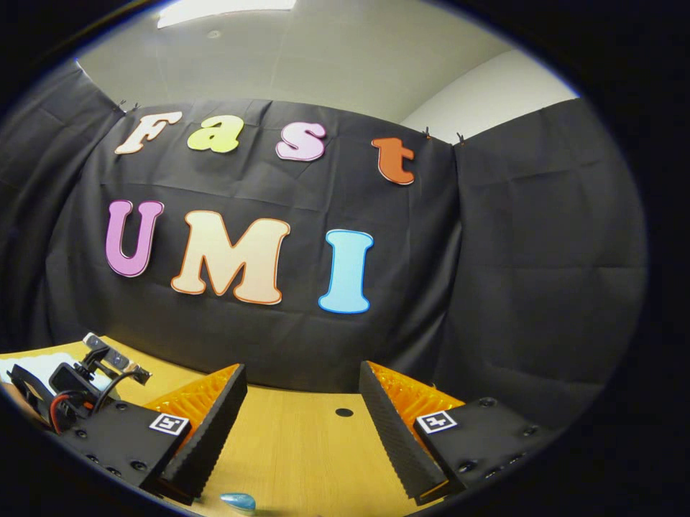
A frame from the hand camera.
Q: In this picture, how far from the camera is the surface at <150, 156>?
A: 0.593 meters
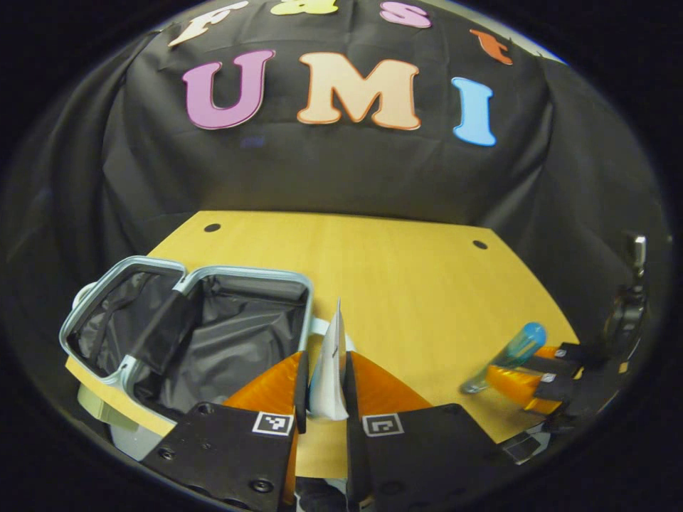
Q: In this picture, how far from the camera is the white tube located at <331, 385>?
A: 0.089 meters
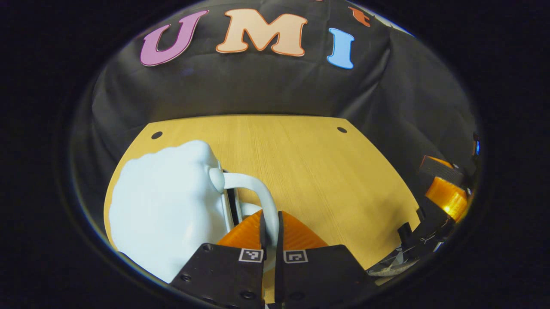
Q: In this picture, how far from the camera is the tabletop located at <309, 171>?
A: 0.379 meters
